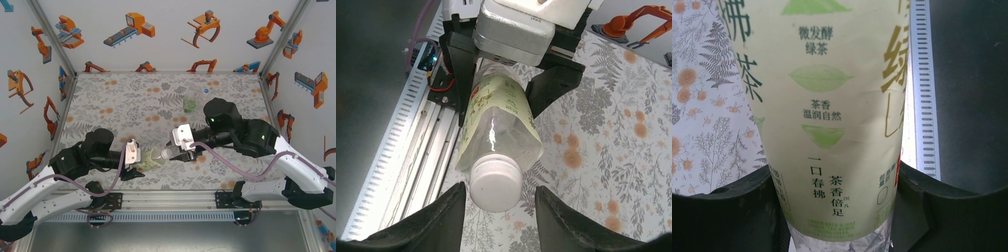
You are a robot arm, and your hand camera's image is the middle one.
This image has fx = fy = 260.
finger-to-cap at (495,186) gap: 0.8 centimeters.
